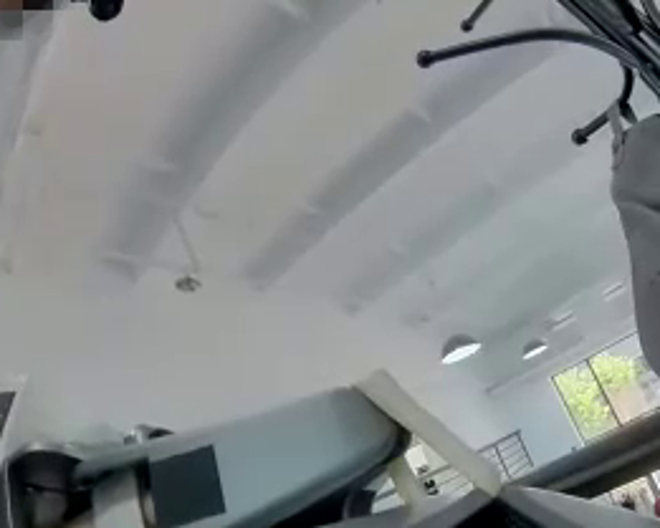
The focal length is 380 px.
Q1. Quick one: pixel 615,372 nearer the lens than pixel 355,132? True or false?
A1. False.

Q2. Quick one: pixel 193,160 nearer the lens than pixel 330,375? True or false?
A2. True.

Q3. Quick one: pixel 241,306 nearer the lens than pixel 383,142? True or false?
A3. False.

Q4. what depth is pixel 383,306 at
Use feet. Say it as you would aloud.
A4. Seventeen feet.

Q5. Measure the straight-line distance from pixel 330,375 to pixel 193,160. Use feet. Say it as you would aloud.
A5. Ten feet.

